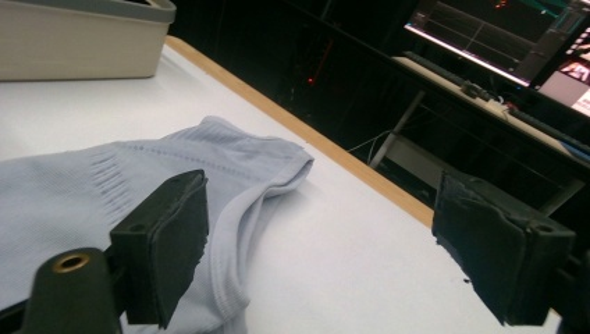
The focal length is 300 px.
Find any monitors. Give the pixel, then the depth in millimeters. (501, 35), 1291 millimeters
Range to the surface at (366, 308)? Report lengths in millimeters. 231 millimeters
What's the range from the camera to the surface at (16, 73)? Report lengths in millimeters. 271 millimeters
